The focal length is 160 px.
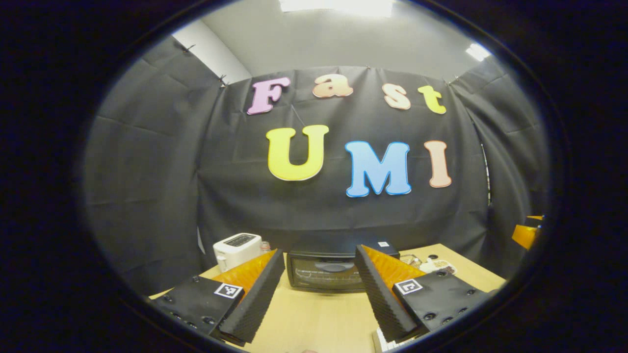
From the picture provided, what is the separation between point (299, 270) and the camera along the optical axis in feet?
1.527

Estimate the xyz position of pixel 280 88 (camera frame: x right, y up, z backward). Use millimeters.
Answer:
(-241, 758, -934)

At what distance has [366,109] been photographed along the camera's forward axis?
0.846 metres

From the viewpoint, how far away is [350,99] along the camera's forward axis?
862 millimetres

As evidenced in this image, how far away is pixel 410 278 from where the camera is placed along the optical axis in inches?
2.76

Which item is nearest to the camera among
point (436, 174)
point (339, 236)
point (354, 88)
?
point (339, 236)

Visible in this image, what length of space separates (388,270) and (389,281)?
0.016 metres

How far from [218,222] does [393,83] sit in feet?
5.479

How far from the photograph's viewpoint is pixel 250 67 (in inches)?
61.71

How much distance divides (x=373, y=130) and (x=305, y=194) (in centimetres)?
57.5

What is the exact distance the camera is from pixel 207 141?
0.902 m

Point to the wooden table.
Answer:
(318, 318)

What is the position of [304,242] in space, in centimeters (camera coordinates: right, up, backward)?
(-3.2, -25.9, -53.5)

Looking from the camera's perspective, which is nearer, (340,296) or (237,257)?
(340,296)

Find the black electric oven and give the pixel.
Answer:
(324, 272)

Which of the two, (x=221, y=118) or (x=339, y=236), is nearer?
(x=339, y=236)

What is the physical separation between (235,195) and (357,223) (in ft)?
2.354

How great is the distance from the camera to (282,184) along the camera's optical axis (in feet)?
2.727

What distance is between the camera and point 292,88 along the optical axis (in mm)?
923
